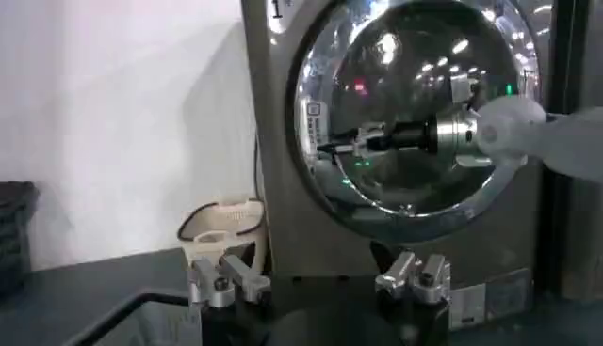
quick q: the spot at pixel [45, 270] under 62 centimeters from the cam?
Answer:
no
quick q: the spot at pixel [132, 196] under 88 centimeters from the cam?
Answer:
no
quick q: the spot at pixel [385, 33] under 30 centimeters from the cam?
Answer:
no
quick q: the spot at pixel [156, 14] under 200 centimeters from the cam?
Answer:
yes
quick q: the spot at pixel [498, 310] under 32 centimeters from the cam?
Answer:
no
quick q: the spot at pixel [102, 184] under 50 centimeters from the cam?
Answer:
no
